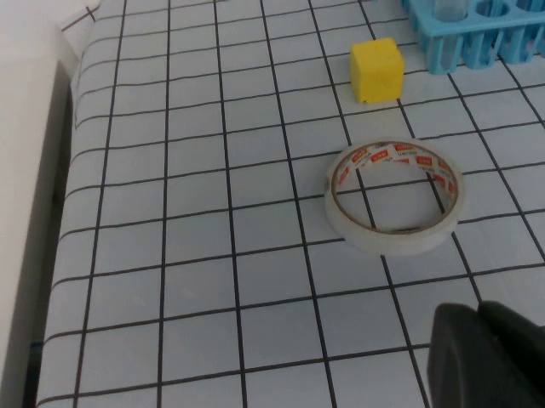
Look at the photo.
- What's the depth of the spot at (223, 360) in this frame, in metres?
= 0.314
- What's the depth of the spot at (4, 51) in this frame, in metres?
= 0.664
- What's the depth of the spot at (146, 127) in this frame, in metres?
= 0.461
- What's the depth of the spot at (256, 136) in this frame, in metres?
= 0.440
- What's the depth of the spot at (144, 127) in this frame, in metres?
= 0.460
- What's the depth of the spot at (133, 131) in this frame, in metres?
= 0.459
